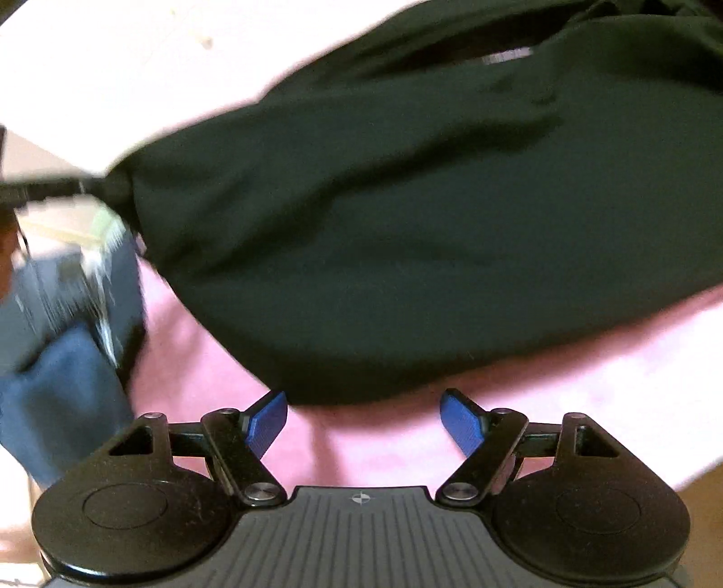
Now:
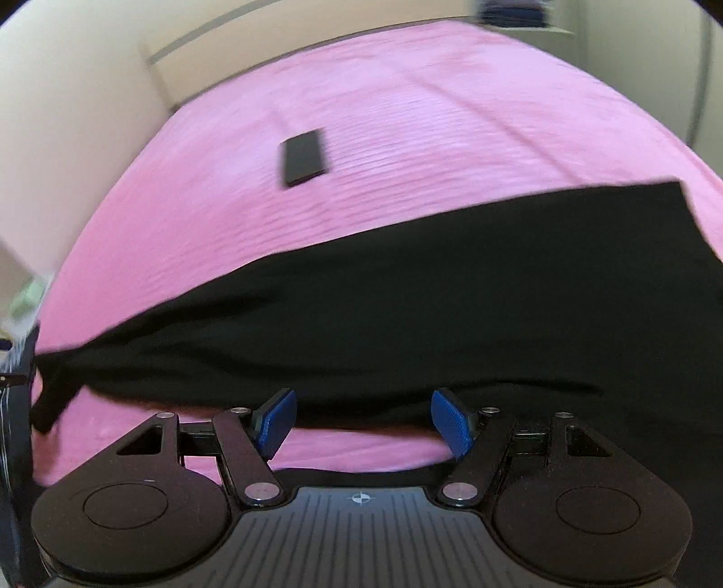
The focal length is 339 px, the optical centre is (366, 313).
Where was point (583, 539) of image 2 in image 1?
on the gripper
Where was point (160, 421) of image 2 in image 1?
on the gripper
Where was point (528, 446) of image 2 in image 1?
on the gripper
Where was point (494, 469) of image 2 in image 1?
on the gripper
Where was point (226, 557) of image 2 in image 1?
on the gripper
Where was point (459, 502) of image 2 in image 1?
on the gripper
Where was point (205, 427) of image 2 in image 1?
on the gripper
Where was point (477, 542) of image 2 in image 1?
on the gripper
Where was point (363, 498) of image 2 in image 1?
on the gripper
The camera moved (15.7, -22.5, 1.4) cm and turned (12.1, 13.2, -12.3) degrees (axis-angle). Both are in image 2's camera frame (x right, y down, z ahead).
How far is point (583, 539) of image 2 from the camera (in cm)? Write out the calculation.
Match in image 1: it moves with the camera, so can't triangulate
Depth: about 3.8 cm
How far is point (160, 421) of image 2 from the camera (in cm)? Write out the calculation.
Match in image 1: it moves with the camera, so can't triangulate
Depth: about 8.0 cm
